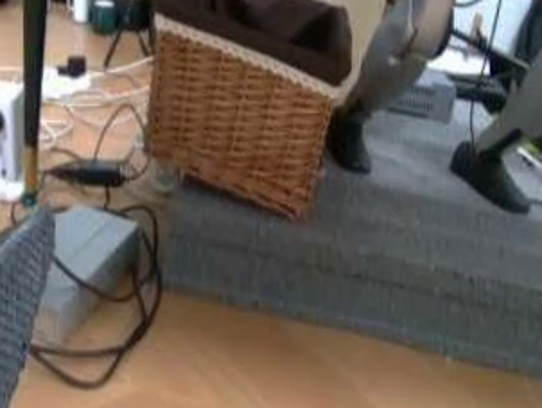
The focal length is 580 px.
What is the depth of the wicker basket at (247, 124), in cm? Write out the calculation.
True span ≈ 28.5 cm
Opposite edges: (153, 90), (322, 152)
Apparent span = sqrt((322 - 153)^2 + (152 - 90)^2) = 180 px
Depth = focal length * true span / apparent span = 580 * 28.5 / 180 = 91.8 cm
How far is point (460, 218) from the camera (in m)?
1.08
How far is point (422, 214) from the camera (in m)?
1.07
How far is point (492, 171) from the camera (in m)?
1.20
